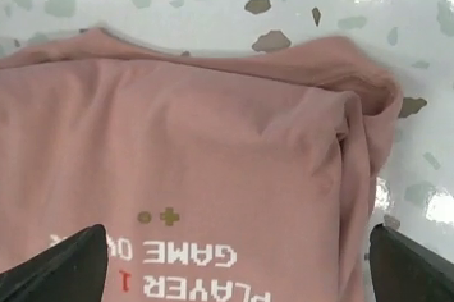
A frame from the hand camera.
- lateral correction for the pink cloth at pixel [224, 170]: 0.8 cm to the left
